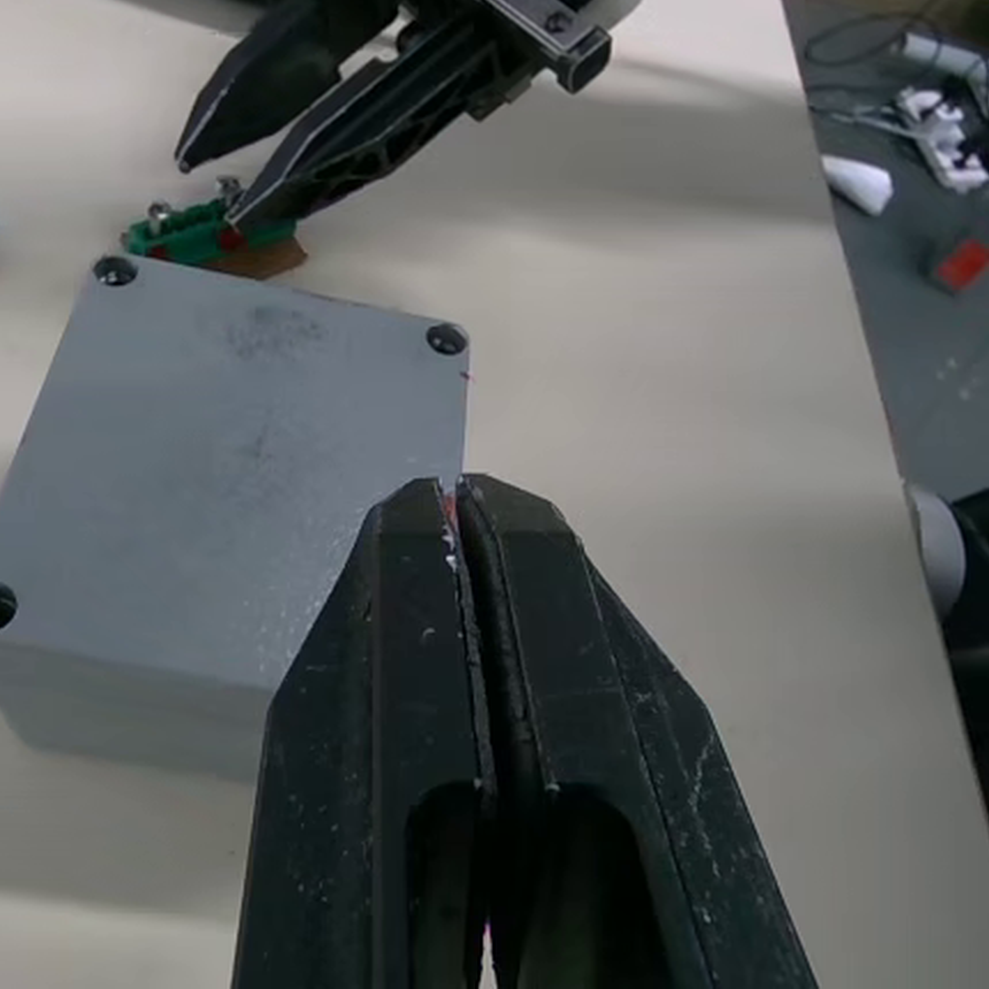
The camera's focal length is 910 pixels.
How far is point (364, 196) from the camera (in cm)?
23.2
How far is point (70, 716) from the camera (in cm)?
14.1
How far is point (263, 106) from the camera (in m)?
0.214
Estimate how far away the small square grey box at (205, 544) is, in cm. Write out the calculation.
True span: about 8.5 cm
Edge pixels: (122, 757), (304, 292)
Apparent span = sqrt((304 - 122)^2 + (757 - 292)^2) = 499 px
Depth = focal length * true span / apparent span = 910 * 8.5 / 499 = 15.5 cm
